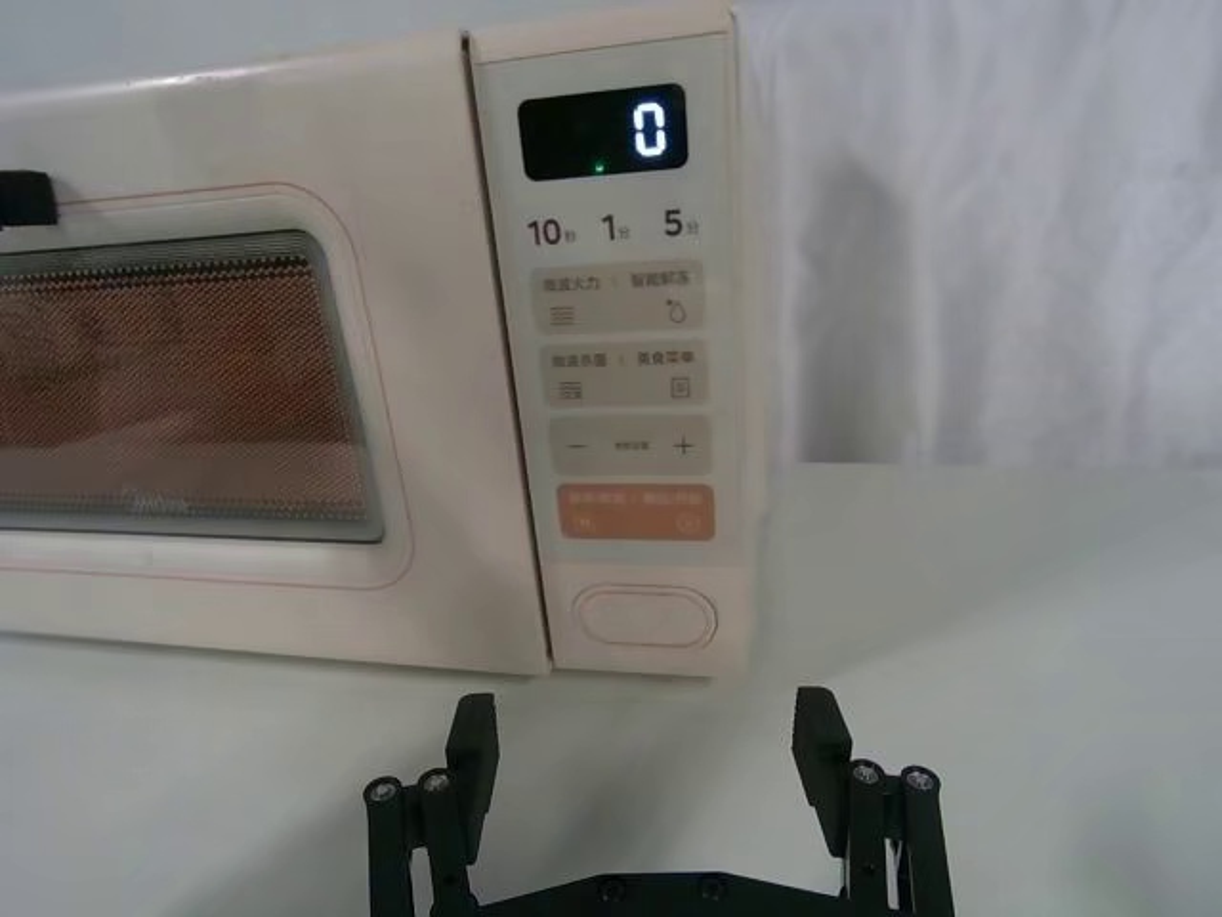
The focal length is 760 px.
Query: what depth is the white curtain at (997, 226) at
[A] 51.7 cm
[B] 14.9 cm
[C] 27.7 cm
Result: A
